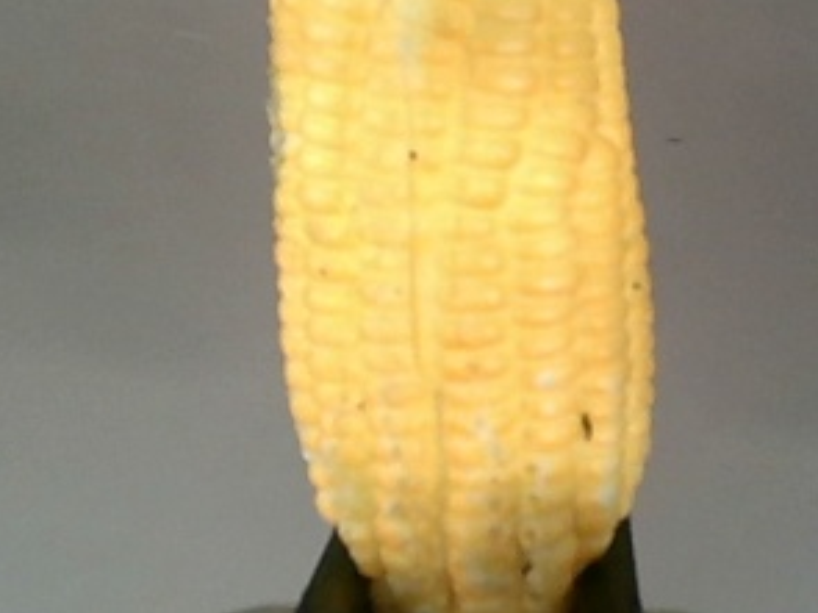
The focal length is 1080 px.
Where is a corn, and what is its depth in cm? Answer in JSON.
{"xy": [464, 306], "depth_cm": 11.5}
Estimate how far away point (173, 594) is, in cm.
37.1
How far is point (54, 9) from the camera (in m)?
0.279
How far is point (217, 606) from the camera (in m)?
0.374
